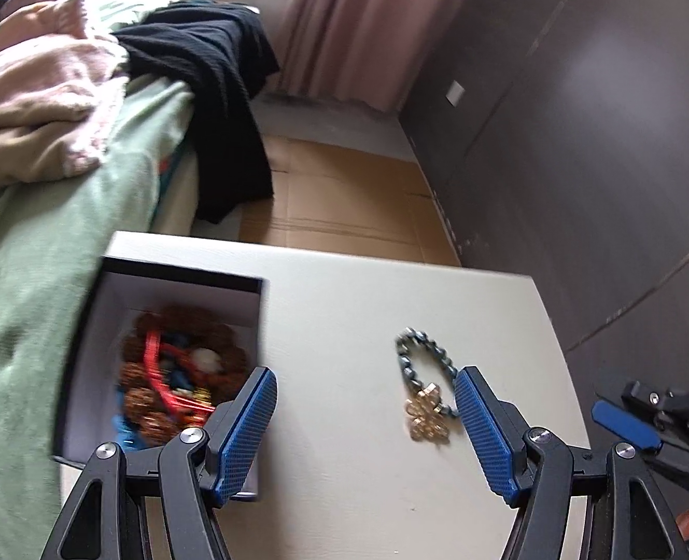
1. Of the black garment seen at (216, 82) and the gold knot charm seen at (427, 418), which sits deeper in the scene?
black garment
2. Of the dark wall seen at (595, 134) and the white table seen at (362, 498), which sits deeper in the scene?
dark wall
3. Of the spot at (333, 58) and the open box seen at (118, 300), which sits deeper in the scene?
spot at (333, 58)
